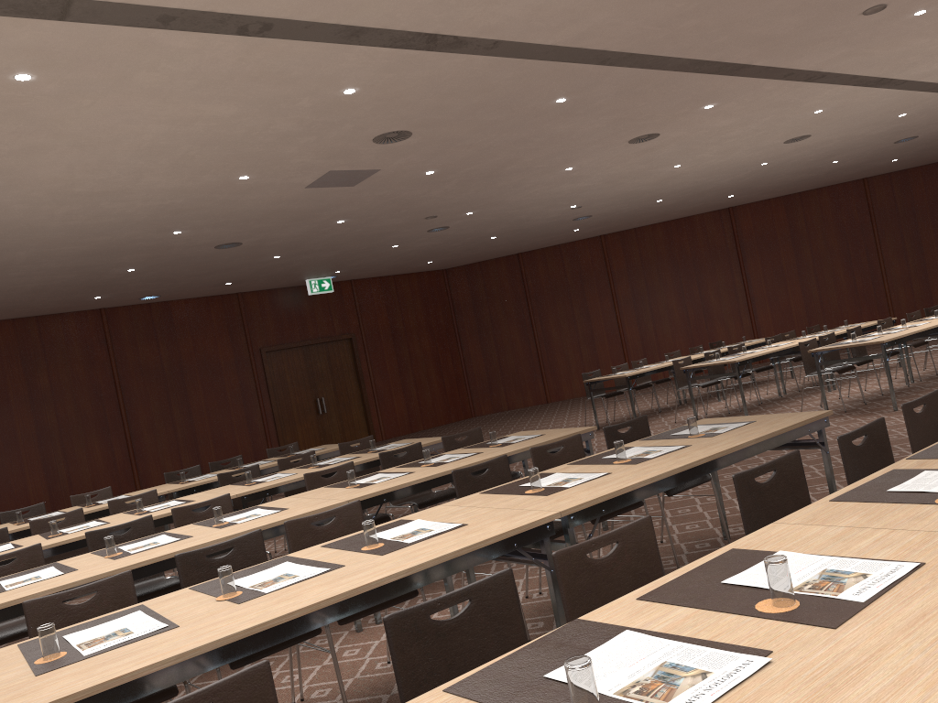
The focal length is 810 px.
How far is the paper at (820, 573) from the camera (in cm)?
211.9
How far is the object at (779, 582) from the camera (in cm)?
196.2
